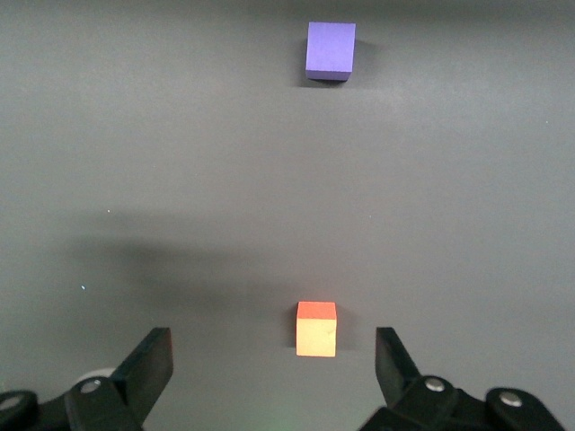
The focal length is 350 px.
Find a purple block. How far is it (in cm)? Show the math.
Location: (329, 48)
Endpoints: (307, 50), (353, 53)
Span in the image = √((353 - 307)² + (53 - 50)²) = 46 px
Real span ≈ 6.1 cm
Distance from the camera = focal length × real span / span in the image = 350 × 6.1 / 46 = 46.4 cm
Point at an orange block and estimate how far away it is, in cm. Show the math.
Location: (317, 329)
Endpoints: (316, 302), (316, 356)
Span in the image = 356 - 302 = 54 px
Real span ≈ 8.3 cm
Distance from the camera = focal length × real span / span in the image = 350 × 8.3 / 54 = 53.8 cm
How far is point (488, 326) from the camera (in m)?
0.562
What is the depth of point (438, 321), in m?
0.567
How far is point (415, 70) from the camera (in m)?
0.500
